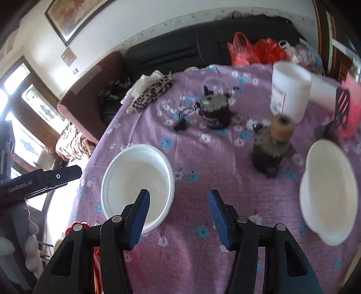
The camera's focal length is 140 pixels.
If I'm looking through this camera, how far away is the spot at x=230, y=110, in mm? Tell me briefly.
Maybe 286 mm.
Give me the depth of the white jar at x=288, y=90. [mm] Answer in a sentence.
It's 162 mm away.
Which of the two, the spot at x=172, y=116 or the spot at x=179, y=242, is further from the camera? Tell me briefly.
the spot at x=172, y=116
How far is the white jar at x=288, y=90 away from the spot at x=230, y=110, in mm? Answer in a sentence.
It's about 145 mm.
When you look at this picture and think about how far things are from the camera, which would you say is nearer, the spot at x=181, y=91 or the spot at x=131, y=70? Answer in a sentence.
The spot at x=181, y=91 sits closer.
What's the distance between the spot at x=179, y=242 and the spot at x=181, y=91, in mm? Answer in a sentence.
I get 397 mm.
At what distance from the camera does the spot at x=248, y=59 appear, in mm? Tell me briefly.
Approximately 655 mm.
